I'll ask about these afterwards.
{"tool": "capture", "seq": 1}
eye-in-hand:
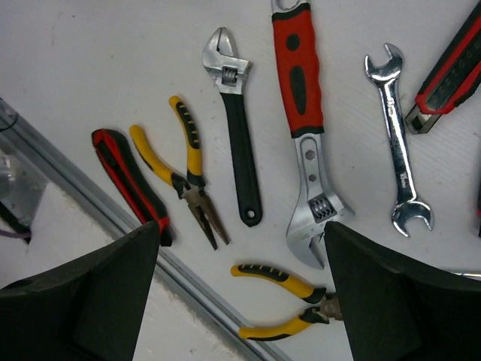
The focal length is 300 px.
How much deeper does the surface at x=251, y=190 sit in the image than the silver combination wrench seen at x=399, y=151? approximately 4.7 centimeters
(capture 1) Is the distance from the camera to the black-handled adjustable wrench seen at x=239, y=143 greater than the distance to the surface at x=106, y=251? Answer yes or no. yes
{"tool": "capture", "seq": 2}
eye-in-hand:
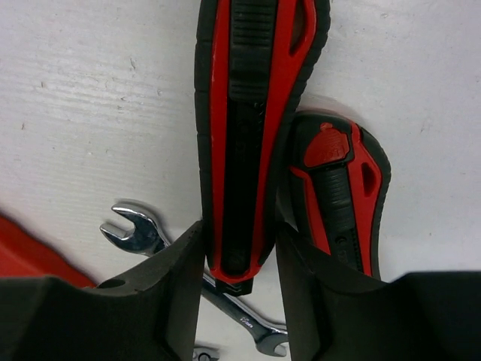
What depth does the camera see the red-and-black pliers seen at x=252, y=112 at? approximately 10.1 centimeters
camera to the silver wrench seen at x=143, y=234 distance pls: approximately 14.8 centimeters
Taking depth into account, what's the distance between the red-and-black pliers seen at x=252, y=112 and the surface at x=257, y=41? approximately 2.3 centimeters
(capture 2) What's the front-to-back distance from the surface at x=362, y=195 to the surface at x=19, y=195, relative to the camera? approximately 2.5 centimeters
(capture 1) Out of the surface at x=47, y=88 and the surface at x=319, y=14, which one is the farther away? the surface at x=47, y=88
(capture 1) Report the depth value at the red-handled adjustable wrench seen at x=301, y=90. approximately 24.9 centimeters
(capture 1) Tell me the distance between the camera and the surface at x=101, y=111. approximately 34.6 centimeters
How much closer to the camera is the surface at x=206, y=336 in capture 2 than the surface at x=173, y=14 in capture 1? 9.1 centimeters
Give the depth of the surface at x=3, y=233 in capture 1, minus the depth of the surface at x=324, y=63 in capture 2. 33.6 centimeters
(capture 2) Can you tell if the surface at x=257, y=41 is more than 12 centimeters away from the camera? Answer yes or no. no
